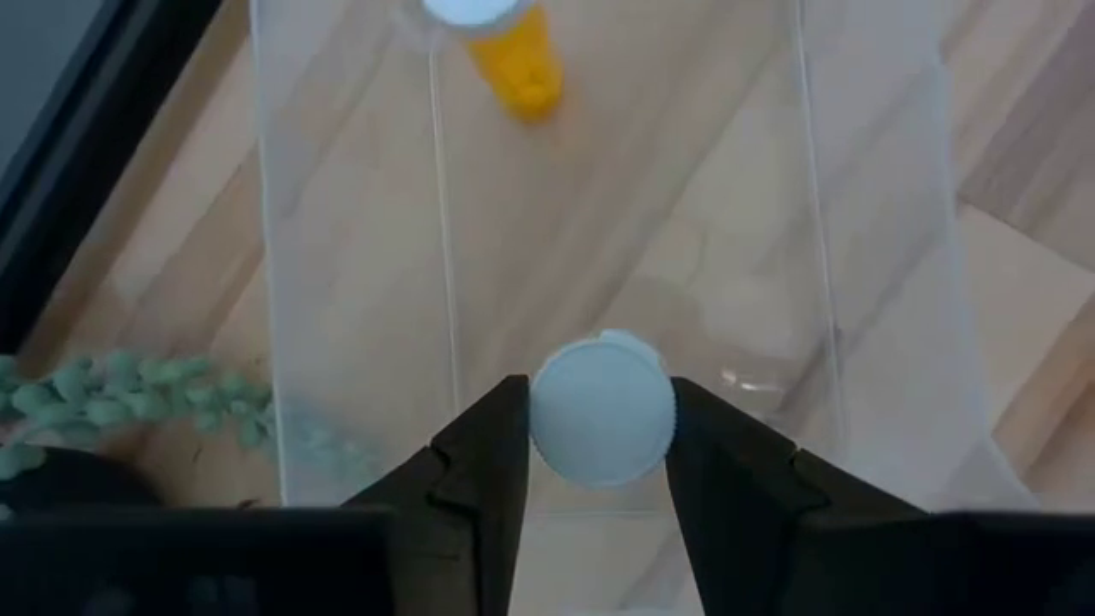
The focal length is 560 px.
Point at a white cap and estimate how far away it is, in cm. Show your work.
Position in the image: (603, 409)
Endpoints: (534, 441), (670, 382)
Apparent size = sqrt((670 - 534)^2 + (441 - 382)^2) = 148 px
Actual size: about 2.6 cm
Distance = focal length * actual size / apparent size = 560 * 2.6 / 148 = 9.8 cm
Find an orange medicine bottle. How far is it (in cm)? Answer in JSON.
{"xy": [500, 26], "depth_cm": 11.8}
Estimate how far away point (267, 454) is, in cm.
19.2
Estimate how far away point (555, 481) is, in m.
0.178
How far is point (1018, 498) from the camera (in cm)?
16.0
